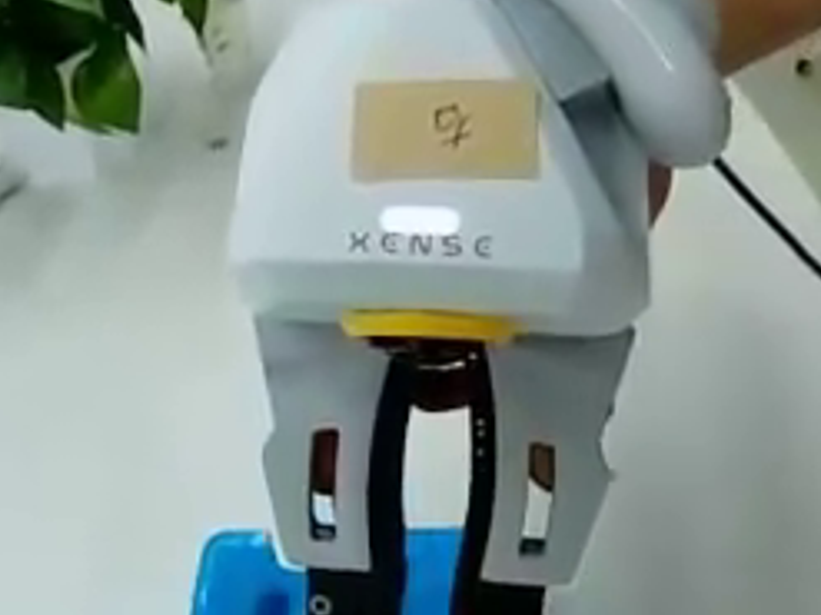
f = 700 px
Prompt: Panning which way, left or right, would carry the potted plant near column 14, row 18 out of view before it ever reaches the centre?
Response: right

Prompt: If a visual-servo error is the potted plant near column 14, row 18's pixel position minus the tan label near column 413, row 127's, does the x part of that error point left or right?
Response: left

